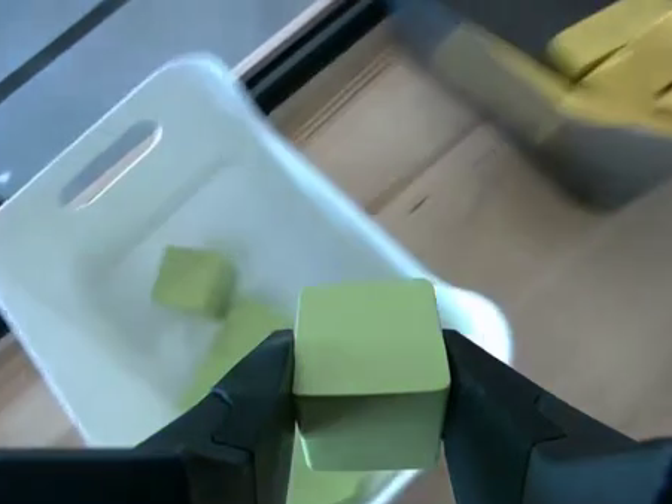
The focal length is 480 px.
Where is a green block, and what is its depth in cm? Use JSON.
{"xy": [370, 375], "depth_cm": 8.8}
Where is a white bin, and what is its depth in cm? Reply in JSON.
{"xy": [125, 254], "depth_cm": 27.8}
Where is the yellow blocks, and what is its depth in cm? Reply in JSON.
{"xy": [645, 52], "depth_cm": 23.5}
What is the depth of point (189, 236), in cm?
27.6
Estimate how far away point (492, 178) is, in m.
0.259
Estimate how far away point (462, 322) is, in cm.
18.6
